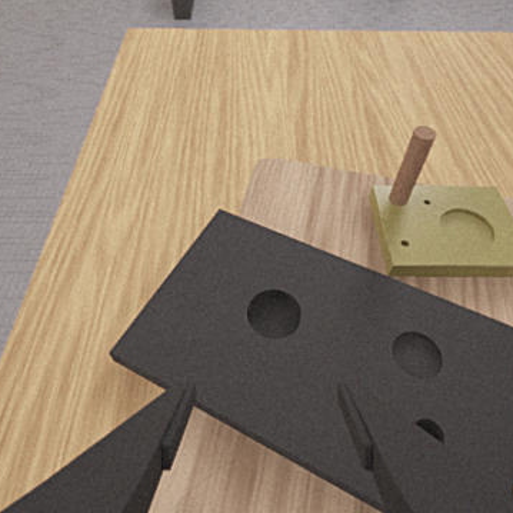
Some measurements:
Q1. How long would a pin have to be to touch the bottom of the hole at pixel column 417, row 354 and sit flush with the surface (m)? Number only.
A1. 0.004

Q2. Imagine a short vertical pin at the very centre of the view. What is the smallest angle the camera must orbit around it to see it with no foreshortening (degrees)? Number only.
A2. 54

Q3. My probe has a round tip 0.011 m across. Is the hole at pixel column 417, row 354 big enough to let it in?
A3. yes

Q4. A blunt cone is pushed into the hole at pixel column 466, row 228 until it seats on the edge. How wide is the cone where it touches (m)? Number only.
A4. 0.032

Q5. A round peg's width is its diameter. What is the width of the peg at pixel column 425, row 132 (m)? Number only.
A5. 0.012

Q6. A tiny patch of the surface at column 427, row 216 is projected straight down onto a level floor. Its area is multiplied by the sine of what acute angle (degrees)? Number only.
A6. 90

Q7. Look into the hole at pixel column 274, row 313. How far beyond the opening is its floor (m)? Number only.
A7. 0.009

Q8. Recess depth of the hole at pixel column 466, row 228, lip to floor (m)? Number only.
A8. 0.004

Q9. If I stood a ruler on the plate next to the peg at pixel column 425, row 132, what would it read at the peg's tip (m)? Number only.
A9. 0.053

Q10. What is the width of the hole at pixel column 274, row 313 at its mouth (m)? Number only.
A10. 0.029

